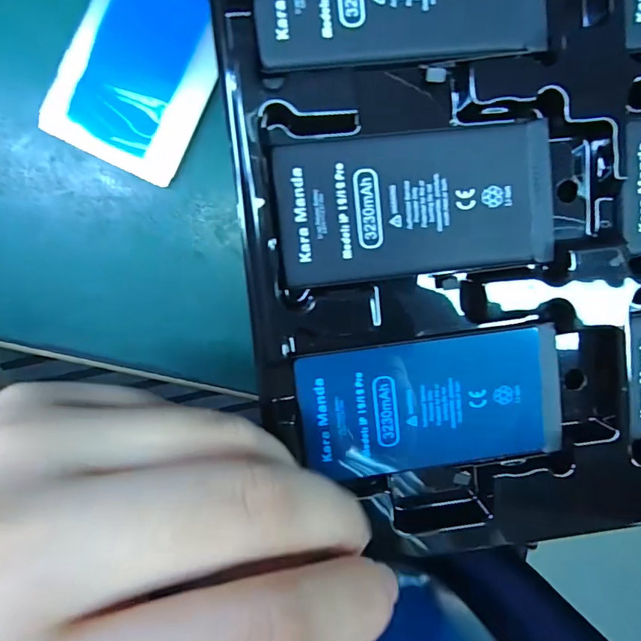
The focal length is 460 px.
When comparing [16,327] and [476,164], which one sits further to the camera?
[16,327]

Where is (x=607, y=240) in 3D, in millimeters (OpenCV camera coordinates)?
(93, -26, 143)

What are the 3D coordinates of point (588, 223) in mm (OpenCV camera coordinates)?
(88, -32, 145)

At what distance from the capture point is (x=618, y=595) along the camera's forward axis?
119.8 cm

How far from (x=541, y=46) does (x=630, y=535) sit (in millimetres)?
1449

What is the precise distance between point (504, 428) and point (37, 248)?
0.245m

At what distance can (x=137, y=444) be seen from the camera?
0.093 m

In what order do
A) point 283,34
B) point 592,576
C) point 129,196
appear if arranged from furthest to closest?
1. point 592,576
2. point 129,196
3. point 283,34

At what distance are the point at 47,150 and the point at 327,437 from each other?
209 mm

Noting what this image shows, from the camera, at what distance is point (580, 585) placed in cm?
128.3

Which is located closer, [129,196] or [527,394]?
[527,394]

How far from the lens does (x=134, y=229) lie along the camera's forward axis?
0.802ft

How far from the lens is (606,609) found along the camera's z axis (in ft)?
3.997

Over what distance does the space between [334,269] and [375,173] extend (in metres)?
0.031

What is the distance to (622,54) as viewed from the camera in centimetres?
13.1

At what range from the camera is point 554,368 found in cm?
14.8

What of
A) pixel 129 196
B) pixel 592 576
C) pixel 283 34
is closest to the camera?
pixel 283 34

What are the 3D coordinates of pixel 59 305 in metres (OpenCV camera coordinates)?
(-0.140, -0.008, 0.251)

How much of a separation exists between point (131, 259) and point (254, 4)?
15.6 centimetres

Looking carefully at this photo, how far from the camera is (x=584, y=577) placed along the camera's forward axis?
1.283m

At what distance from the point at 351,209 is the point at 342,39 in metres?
0.048

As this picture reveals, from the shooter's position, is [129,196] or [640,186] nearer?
[640,186]

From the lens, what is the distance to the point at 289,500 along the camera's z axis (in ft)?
0.298
